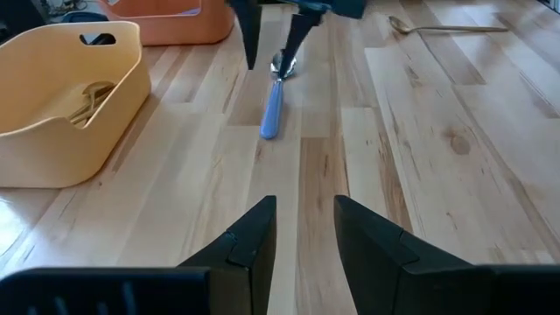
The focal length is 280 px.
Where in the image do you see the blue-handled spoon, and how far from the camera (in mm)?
(273, 110), 315 mm

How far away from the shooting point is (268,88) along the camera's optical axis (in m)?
0.362

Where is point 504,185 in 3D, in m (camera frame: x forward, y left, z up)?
(0.237, -0.188, -0.021)

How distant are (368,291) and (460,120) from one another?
285mm

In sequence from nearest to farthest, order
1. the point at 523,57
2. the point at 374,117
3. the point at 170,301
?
the point at 170,301 → the point at 374,117 → the point at 523,57

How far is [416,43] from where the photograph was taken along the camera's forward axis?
41.8 centimetres

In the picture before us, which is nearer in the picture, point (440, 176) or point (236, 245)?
point (236, 245)

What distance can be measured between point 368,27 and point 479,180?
12.85 inches

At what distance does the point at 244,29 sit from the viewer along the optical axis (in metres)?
0.309

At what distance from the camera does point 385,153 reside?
27.1 cm

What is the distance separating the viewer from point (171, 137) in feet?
1.013

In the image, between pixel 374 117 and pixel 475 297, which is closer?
pixel 475 297

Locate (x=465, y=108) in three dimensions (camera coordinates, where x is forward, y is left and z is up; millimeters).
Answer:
(308, -202, 57)

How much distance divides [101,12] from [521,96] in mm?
620

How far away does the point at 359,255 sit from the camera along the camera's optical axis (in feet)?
0.265

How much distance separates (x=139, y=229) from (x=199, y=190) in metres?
0.057

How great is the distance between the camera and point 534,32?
16.36 inches

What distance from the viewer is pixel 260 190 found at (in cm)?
25.1
